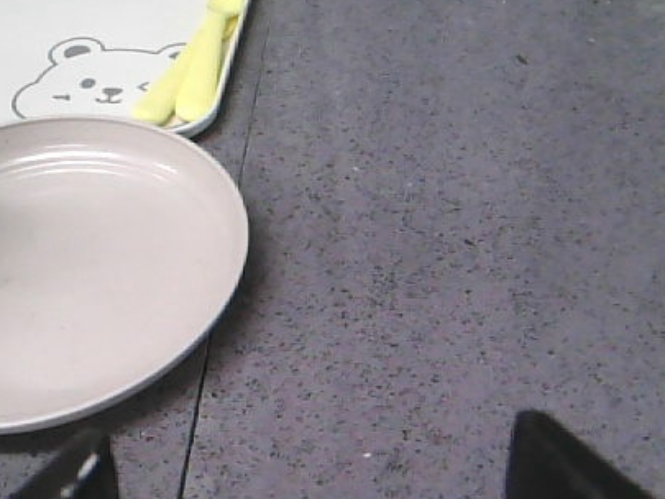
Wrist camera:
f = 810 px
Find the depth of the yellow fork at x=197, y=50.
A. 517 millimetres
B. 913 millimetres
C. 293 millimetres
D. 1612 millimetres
A. 517 millimetres
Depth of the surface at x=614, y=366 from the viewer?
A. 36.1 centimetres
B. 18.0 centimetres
A. 36.1 centimetres
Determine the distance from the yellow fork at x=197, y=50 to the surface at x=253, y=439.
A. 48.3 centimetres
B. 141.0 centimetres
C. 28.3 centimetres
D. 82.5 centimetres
C. 28.3 centimetres
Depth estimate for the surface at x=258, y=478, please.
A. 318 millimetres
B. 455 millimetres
A. 318 millimetres
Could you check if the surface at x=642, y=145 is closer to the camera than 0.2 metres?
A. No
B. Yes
A. No
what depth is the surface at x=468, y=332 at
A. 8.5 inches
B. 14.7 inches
B. 14.7 inches
